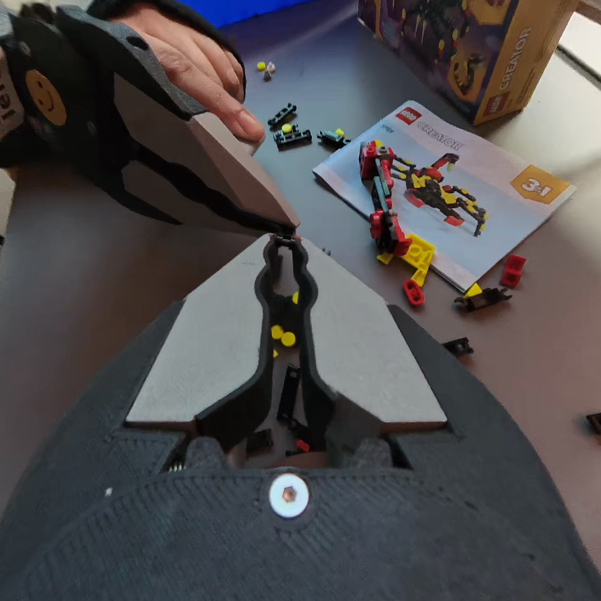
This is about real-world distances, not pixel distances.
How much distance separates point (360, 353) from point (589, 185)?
225 millimetres

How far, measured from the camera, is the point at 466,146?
0.751ft

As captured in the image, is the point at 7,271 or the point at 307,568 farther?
the point at 7,271

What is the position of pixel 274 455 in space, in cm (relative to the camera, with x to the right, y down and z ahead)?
(-1.3, 7.6, 16.9)

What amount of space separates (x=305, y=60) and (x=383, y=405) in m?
0.35

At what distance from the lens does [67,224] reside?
0.26 m

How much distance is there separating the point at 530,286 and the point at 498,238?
0.03 meters

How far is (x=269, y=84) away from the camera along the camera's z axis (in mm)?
293

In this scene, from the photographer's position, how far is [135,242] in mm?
238

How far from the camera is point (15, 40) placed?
137 mm

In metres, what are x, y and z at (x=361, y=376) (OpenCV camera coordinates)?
(0.014, 0.017, 0.076)

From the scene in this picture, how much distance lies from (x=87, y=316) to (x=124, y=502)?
0.672 feet

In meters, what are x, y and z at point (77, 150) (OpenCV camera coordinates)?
(-0.122, -0.083, 0.167)

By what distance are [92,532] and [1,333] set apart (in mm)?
249

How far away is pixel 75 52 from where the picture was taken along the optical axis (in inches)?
5.05

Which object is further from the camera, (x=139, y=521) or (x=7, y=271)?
(x=7, y=271)

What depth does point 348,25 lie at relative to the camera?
315 mm

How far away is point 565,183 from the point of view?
0.20 m

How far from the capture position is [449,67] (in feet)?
0.75

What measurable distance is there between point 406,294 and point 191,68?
0.16 metres
